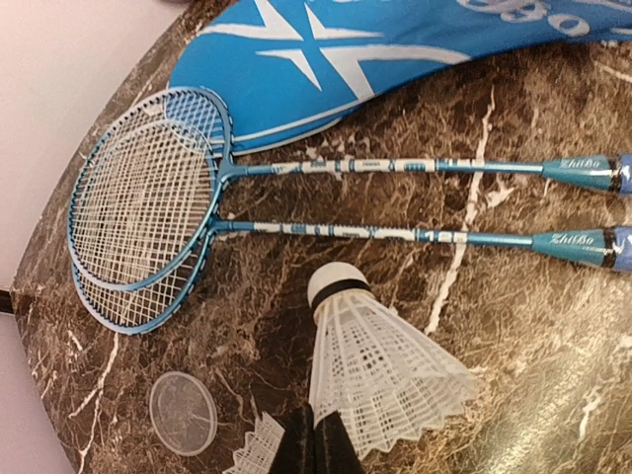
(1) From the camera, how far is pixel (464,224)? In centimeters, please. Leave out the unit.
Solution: 18.7
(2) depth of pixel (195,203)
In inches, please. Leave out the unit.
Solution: 10.5
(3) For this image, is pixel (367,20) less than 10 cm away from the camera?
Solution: no
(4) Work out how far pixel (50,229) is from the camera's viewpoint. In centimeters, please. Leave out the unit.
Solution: 38.8
